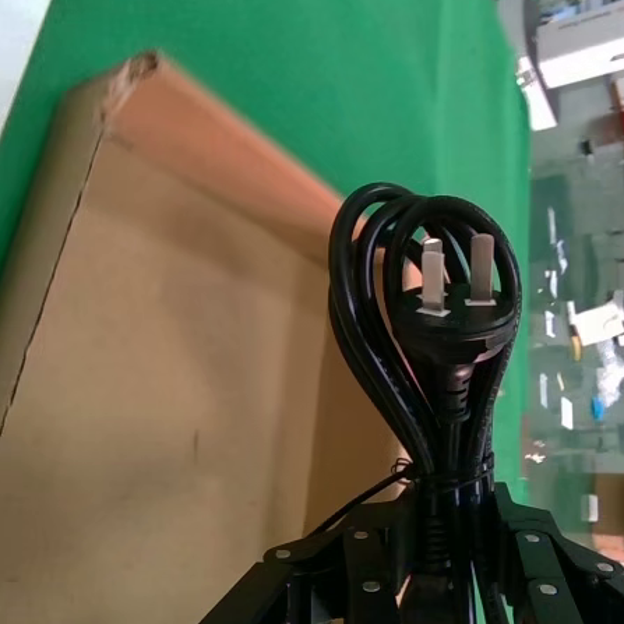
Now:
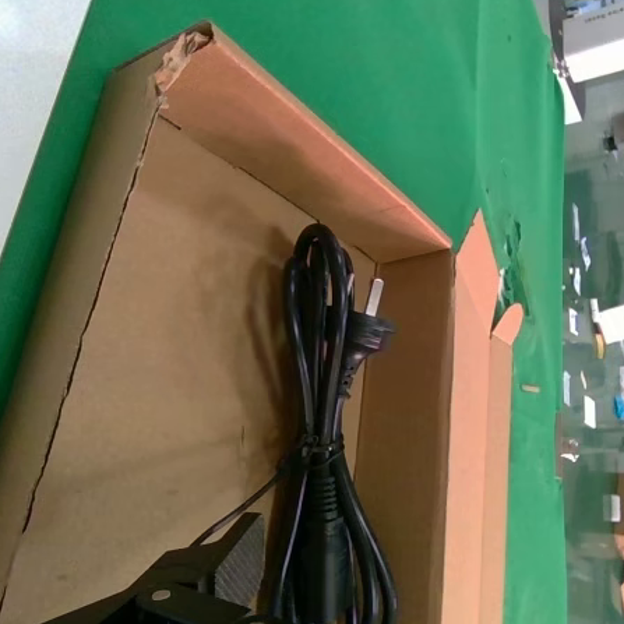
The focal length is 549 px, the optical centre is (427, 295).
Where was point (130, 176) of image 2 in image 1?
[75, 197]
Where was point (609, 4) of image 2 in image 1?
[583, 12]
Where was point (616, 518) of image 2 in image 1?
[593, 518]
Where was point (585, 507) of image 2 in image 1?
[562, 507]
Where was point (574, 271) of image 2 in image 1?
[550, 274]
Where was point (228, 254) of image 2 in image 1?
[180, 267]
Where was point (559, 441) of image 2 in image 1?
[524, 443]
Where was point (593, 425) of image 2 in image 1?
[571, 426]
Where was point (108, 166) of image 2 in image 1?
[55, 188]
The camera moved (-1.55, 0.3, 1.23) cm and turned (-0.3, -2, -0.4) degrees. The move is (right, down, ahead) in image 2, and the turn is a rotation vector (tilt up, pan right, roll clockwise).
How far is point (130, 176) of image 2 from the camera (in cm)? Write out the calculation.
Match in image 1: (75, 197)
Lens distortion: small
With the camera's turn undone = (75, 197) rotated by (0.3, 2, 0.4) degrees = (102, 194)
Parallax in x = 102 - 130 = -28 px
Pixels from centre = 102 - 427 = -325 px
Depth = (focal length * move right - pixels from centre * move ahead) / parallax = (549 * (-1.55) - (-325) * 1.23) / (-28) = (-850.95 - (-399.75)) / (-28) = -451.2 / (-28) = 16.1 cm
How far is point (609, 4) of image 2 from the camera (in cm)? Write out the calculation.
Match in image 1: (583, 12)
Lens distortion: small
With the camera's turn undone = (583, 12) rotated by (0.3, 2, 0.4) degrees = (606, 6)
Parallax in x = 606 - 609 = -3 px, too small to triangulate
Depth: about 268.3 cm
